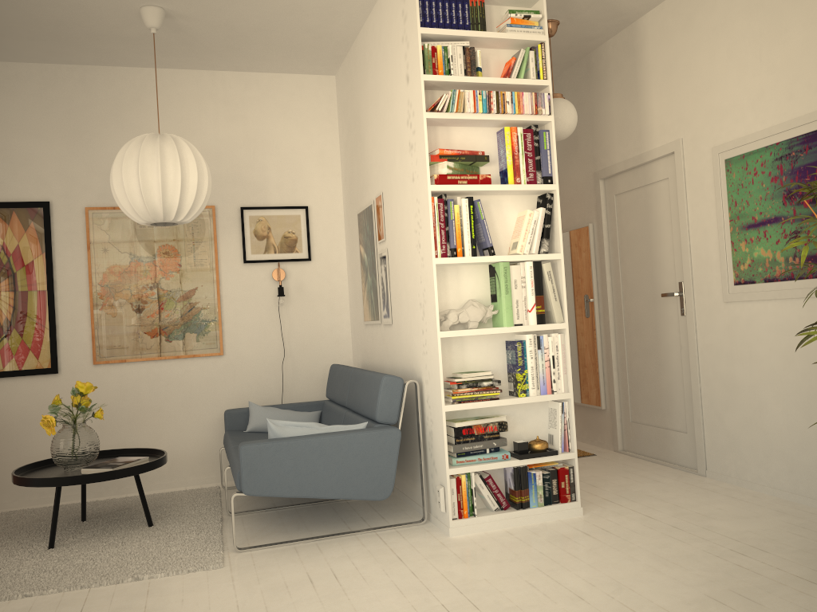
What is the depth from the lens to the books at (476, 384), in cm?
356.6
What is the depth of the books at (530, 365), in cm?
366.5
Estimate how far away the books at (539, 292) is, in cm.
368.4
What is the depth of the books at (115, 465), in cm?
377.3
